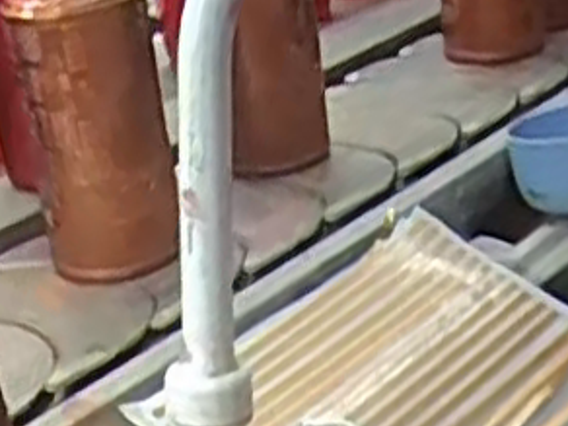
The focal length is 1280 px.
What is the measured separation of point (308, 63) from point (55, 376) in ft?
0.922

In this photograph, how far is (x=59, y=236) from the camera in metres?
0.723

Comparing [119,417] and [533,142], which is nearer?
[119,417]

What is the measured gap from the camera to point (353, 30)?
1.048 m

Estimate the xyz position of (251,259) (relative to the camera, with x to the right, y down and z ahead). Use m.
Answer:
(-0.018, 0.026, 0.720)

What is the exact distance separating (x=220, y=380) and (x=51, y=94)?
0.793 feet

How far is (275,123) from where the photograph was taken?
0.847 meters

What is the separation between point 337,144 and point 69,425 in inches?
13.37

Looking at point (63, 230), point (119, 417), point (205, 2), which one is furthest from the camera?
point (63, 230)

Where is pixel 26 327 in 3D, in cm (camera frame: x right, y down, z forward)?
(-14.1, 6.3, 68.9)

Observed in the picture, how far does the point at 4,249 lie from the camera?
0.770 meters

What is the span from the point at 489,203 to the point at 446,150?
78 mm

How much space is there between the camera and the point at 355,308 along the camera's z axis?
646 mm

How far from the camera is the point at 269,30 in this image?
774 millimetres

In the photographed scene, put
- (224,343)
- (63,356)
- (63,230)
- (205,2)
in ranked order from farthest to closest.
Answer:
(63,230) → (63,356) → (224,343) → (205,2)

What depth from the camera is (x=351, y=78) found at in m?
0.910

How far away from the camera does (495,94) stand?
0.866 m

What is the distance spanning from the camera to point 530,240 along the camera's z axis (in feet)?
2.488

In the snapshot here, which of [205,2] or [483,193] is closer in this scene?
[205,2]

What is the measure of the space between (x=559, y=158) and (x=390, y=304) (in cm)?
15.1

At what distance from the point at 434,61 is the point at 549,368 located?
0.302m

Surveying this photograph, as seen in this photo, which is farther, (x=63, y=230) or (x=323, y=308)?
(x=63, y=230)

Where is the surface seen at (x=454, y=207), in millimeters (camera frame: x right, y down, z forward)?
(101, -3, 764)
